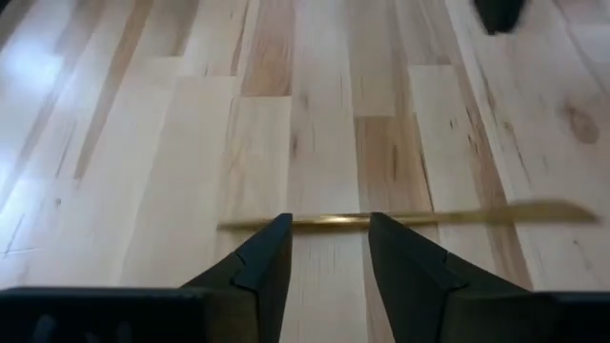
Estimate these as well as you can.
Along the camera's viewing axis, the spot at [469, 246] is 17.1 cm out.
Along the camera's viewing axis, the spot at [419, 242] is 8.0 cm out.
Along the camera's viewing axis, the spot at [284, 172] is 19.8 cm out.
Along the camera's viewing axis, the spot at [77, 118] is 22.6 cm out.
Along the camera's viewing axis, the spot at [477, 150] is 20.0 cm out.
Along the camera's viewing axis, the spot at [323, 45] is 25.2 cm out.
